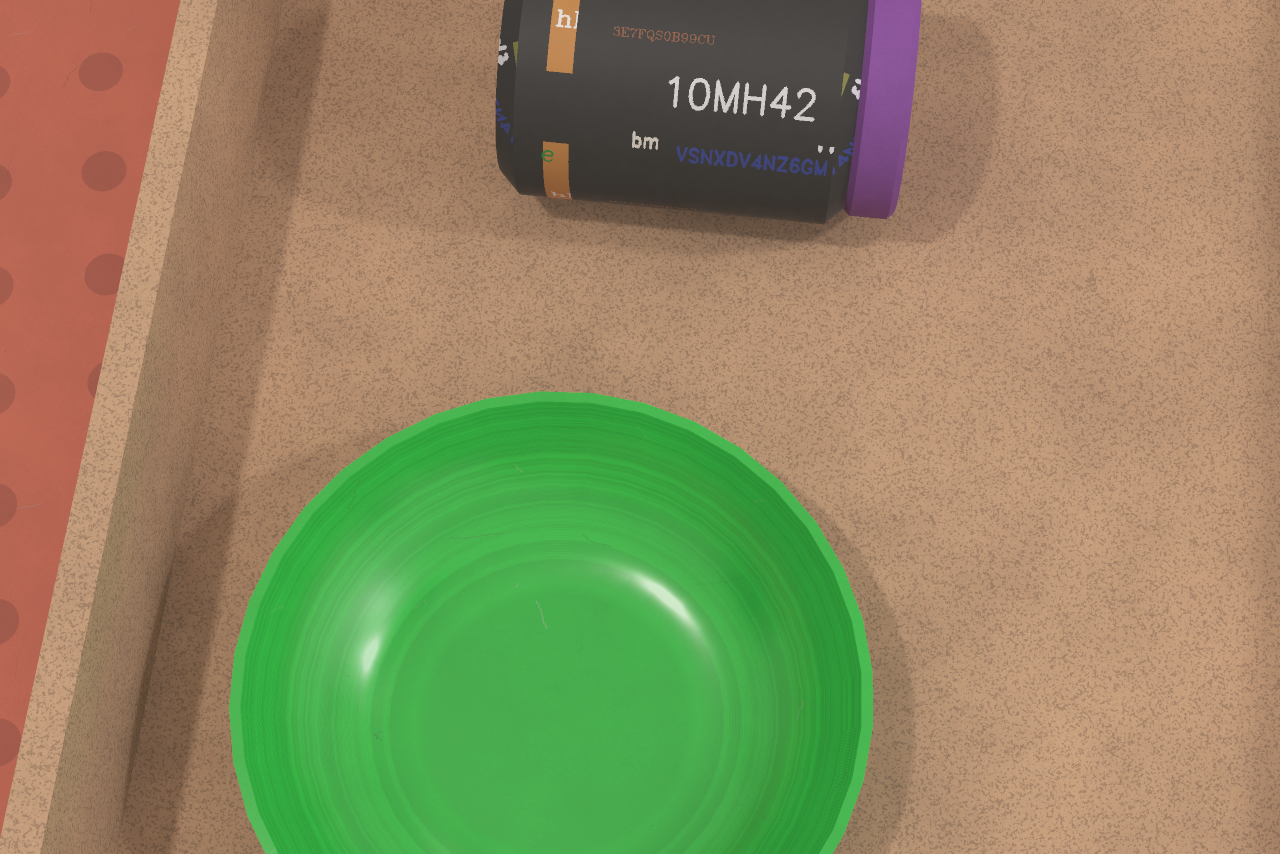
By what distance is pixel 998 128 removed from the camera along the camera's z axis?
70.4 cm

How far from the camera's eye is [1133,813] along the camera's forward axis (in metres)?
0.626

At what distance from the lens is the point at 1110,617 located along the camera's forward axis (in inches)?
25.46

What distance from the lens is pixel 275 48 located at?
716 millimetres

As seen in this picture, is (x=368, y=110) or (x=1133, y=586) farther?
(x=368, y=110)

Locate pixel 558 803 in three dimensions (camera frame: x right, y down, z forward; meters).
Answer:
(-0.023, 0.105, 0.624)

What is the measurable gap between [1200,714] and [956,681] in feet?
0.227

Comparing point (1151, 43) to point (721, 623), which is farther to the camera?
point (1151, 43)

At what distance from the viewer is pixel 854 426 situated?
66.8 centimetres

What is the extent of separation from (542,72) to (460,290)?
0.086m

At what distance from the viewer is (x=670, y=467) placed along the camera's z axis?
63.8cm

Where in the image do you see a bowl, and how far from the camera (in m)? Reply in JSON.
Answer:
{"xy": [552, 647], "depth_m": 0.640}

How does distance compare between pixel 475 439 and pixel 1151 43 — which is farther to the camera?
pixel 1151 43

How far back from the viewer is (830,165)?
0.633 metres

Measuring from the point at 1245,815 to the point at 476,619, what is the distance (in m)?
0.222

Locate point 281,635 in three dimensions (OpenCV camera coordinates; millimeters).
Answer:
(-99, 57, 618)

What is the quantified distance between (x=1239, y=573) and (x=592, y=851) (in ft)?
0.667

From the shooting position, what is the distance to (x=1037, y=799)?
62.8 cm
